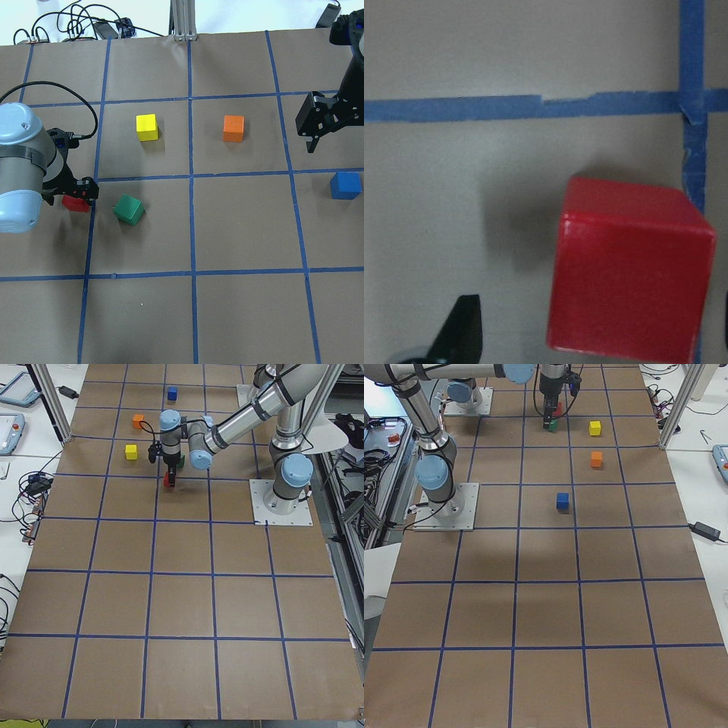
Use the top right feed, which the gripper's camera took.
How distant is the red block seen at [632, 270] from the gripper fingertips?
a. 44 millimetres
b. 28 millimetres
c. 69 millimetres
a
